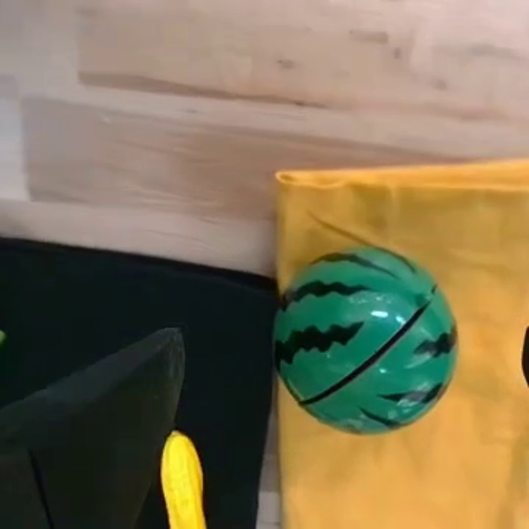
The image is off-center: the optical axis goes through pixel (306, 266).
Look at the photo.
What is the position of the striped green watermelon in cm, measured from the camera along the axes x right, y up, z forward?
(1.4, -2.1, 13.5)
